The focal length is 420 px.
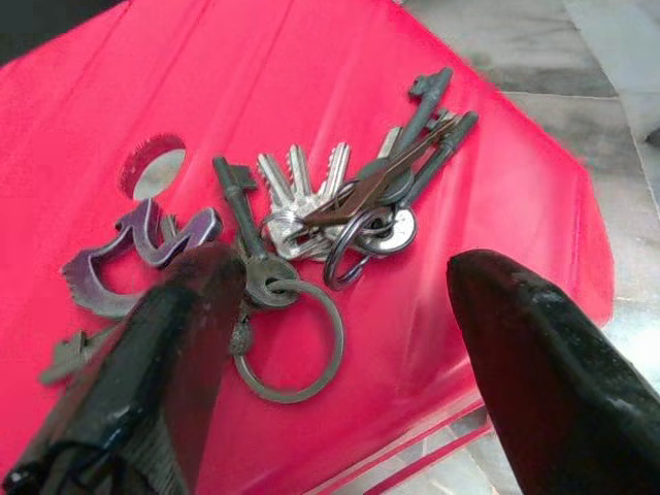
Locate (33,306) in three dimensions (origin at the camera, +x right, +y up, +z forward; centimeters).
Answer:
(-10.1, -2.2, 14.3)

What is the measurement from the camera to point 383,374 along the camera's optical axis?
4.27 inches

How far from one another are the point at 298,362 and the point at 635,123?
2.407ft

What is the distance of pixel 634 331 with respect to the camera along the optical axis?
0.506 m

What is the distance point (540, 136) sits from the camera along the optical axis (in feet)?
0.446

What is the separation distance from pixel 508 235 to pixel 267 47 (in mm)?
134

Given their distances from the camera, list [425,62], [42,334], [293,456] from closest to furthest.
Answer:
1. [293,456]
2. [42,334]
3. [425,62]

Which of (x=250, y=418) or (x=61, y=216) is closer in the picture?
(x=250, y=418)

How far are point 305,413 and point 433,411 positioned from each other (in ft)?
0.107

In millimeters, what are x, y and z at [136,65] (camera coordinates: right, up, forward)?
(-93, 87, 204)

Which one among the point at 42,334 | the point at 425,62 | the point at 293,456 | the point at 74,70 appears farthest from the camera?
the point at 74,70

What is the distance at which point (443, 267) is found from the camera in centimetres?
12.2

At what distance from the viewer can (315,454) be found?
103 mm

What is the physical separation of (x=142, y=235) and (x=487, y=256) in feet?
0.366

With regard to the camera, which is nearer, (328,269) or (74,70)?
(328,269)

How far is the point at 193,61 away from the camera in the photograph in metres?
0.196

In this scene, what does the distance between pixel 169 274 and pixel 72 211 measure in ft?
0.379

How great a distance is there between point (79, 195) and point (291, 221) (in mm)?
98

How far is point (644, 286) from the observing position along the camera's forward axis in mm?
525

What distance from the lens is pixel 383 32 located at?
176mm

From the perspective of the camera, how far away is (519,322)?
6.9 centimetres

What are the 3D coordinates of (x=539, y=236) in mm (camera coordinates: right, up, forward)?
(62, 2, 121)

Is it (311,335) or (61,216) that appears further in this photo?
(61,216)
